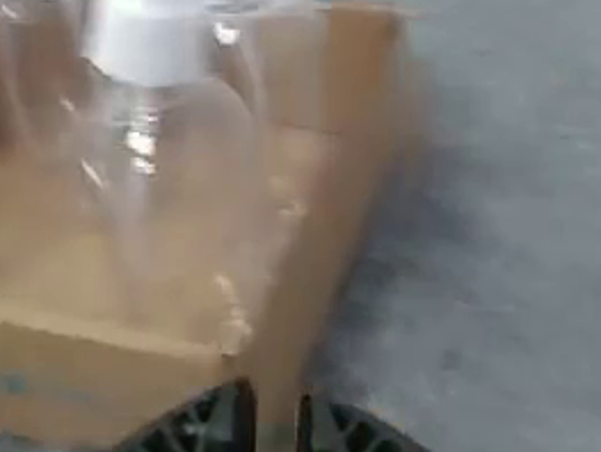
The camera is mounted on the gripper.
(1) Q: distance between the spot at (158, 218) and the spot at (364, 256) (inches)? Number only.
Solution: 3.0
(2) Q: distance between the spot at (412, 256) and the spot at (506, 71) (inches)? Number only.
Solution: 4.5
(3) Q: distance between the spot at (382, 30) and the spot at (243, 14) (inches)? Number only.
Solution: 3.8
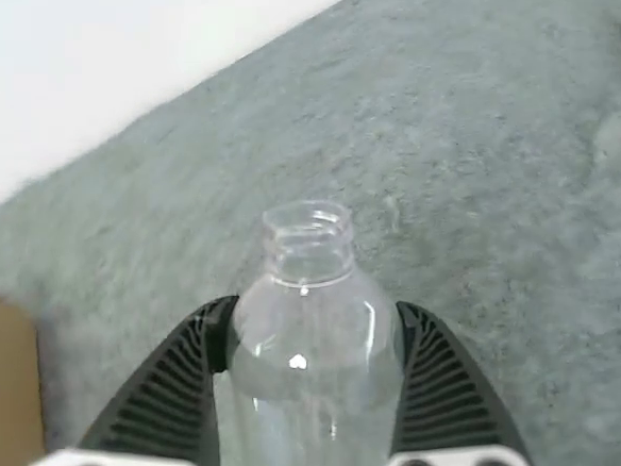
(4) Q: distance between the spot at (106, 173) and the spot at (617, 364) (inches)? Number only.
Solution: 16.2
(5) Q: distance between the spot at (153, 420) and the spot at (131, 252) (inches)? Number only.
Solution: 12.1
(6) Q: distance between the spot at (27, 105) and the spot at (231, 207) (inches)? Number only.
Solution: 7.8
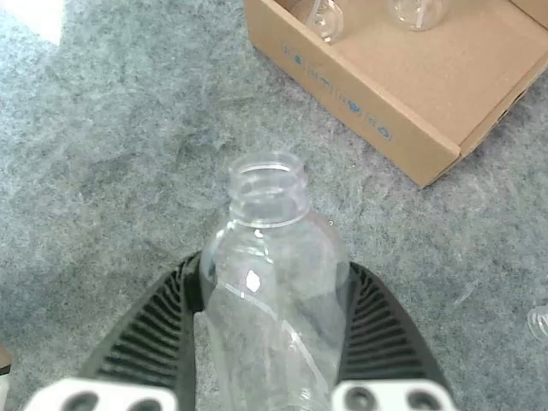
(7) Q: distance between the spot at (459, 284) and the spot at (413, 40) (inches)? Number only.
Solution: 7.0
(8) Q: distance between the spot at (444, 197) and the spot at (355, 104) (inches)? Number only.
Solution: 3.3
(9) Q: distance between the spot at (98, 199) and the spot at (377, 47) (inches)? Number only.
Solution: 8.8
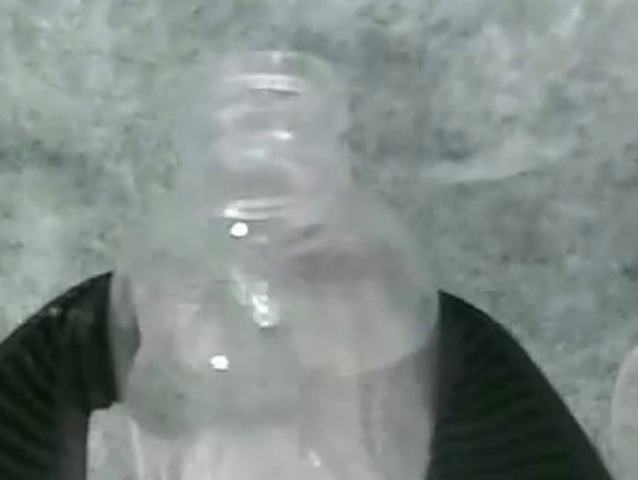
(10) Q: distance between the spot at (184, 377) and the spot at (537, 171) (inches)? Number only.
Solution: 2.3
(11) Q: distance between the spot at (535, 67) and the spot at (40, 271) (inches)? Number only.
Solution: 3.2
(12) Q: distance between the spot at (540, 89) and the spot at (589, 462) (inches)? Number only.
Solution: 1.9
